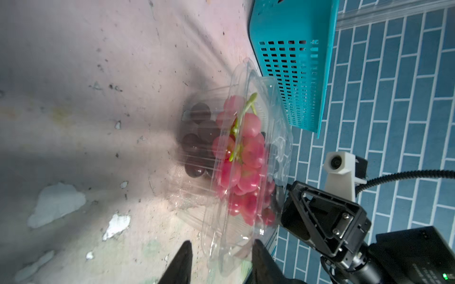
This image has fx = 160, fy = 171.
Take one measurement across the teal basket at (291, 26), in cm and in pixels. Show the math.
Actual size ≈ 10.6 cm
Edges: (256, 58), (329, 68)
Size in pixels = √((329 - 256)² + (68 - 58)²) = 74 px
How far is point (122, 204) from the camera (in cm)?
10.4
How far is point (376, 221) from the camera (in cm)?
51.9
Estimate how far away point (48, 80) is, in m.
0.070
